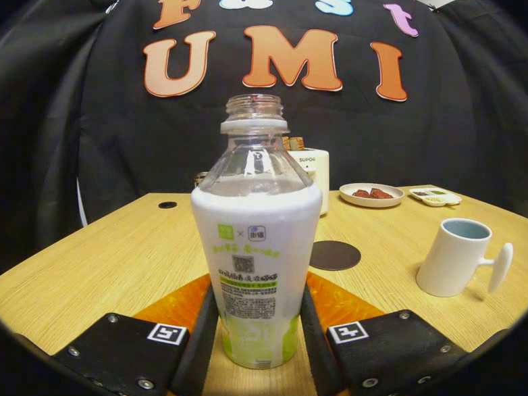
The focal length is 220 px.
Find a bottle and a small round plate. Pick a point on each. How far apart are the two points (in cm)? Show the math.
Bottle: pixel (255, 197), depth ~ 8.1 cm
Small round plate: pixel (360, 187), depth ~ 63.0 cm
Difference across the image ~ 31.1 cm
Depth difference = 63.0 - 8.1 = 54.9 cm
Straight-line distance = sqrt(difference across the image**2 + depth difference**2) = sqrt(31.1**2 + 54.9**2) = 63.1 cm
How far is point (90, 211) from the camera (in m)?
0.663
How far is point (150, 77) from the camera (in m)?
0.650
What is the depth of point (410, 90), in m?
0.678
